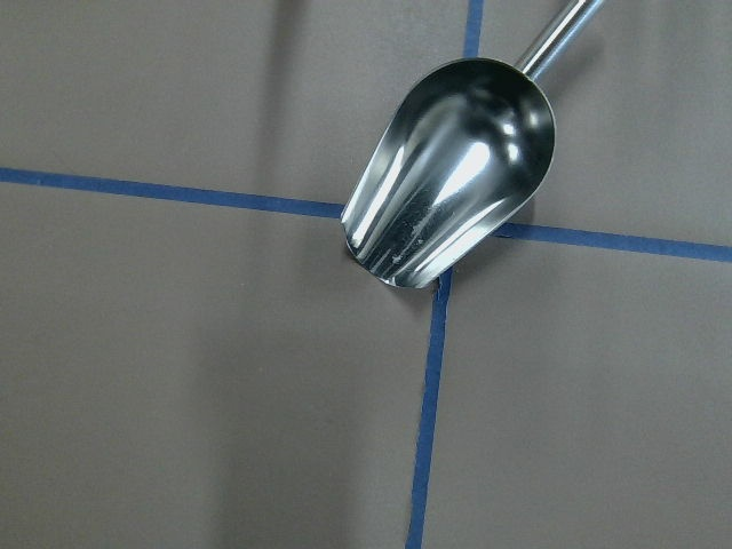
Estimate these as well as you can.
Tell me the distance from the viewpoint to the metal scoop at (459, 173).
A: 0.232 meters B: 0.332 meters C: 0.162 meters
B
How far is the metal scoop at (459, 173) from the point at (412, 22)?
A: 0.177 meters B: 0.119 meters C: 0.080 meters D: 0.053 meters
B
So how far away from us is the point at (363, 493) in this picture?
A: 0.340 meters B: 0.175 meters
A
